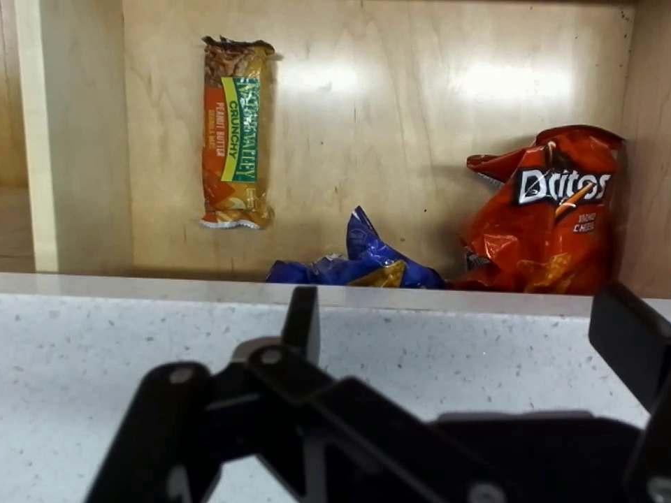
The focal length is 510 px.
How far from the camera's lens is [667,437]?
3.13 inches

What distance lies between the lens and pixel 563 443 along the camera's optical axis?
8.9cm

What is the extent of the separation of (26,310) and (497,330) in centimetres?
20.2

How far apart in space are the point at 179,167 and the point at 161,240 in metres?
0.055

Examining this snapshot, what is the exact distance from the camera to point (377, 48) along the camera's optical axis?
34.2cm

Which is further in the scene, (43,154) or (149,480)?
(43,154)

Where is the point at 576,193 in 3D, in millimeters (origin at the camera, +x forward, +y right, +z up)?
(305, 147, 35)

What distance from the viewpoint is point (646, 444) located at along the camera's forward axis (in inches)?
3.02

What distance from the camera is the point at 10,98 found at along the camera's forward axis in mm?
1123

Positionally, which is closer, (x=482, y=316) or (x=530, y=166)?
(x=482, y=316)

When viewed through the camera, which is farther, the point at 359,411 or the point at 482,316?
the point at 482,316

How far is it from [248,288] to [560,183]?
7.70 inches

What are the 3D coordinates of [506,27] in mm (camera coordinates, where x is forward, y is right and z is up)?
(334, 113, 148)

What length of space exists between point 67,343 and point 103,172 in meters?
0.142

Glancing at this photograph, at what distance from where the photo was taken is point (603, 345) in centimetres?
15.1

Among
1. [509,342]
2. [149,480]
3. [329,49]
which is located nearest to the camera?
[149,480]

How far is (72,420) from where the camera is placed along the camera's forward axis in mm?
236

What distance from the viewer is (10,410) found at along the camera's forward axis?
9.34 inches

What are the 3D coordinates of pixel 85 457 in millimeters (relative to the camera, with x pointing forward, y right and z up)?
(239, -114, -94)

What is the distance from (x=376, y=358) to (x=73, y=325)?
132 mm

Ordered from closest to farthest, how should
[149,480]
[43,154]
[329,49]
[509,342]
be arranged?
1. [149,480]
2. [509,342]
3. [43,154]
4. [329,49]

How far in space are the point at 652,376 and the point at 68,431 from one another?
234 mm

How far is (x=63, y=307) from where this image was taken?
0.227 metres
